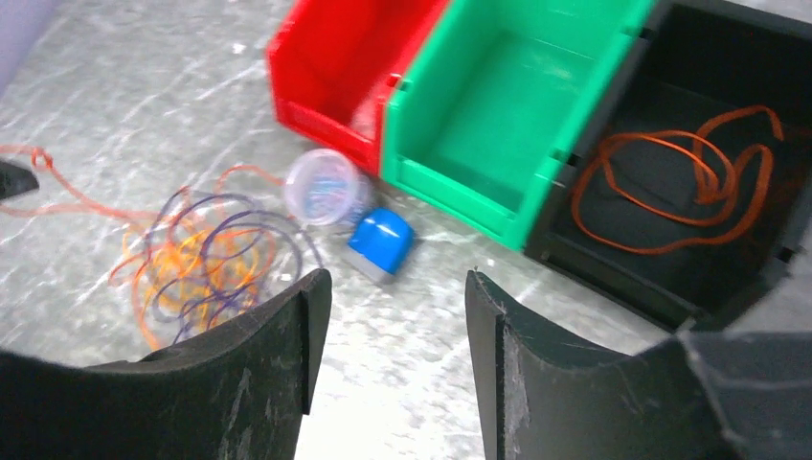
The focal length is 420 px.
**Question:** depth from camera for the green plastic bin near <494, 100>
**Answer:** It's roughly 34.6 cm from the lens.

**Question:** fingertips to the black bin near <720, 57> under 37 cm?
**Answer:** Yes.

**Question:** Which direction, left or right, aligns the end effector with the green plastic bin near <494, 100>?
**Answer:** The green plastic bin near <494, 100>? right.

